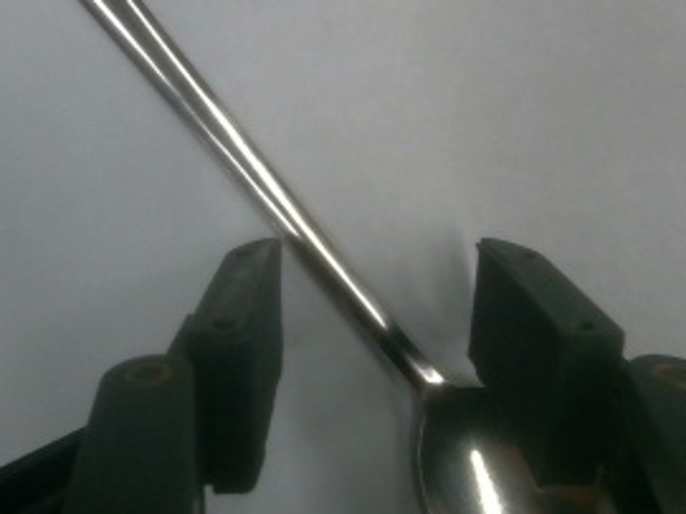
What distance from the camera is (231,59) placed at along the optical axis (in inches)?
4.27

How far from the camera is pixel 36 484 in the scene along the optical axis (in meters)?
0.059

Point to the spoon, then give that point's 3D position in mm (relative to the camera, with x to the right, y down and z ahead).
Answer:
(211,130), at (-26, -25, 109)

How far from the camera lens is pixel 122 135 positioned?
10.7 centimetres

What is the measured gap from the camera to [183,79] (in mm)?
108

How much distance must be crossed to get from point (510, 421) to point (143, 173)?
80 millimetres

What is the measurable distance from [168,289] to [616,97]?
0.335 ft

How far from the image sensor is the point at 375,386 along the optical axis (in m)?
0.115

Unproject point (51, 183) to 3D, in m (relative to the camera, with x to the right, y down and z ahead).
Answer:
(-0.057, -0.014, 0.106)

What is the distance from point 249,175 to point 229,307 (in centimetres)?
4.4

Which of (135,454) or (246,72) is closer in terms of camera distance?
(135,454)

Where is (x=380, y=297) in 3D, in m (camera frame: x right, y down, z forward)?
(0.008, 0.008, 0.114)

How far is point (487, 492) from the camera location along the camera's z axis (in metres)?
0.097

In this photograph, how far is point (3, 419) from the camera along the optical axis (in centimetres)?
10.6

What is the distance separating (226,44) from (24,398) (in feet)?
0.265

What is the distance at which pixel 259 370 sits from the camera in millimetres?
72

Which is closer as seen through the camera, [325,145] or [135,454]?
[135,454]
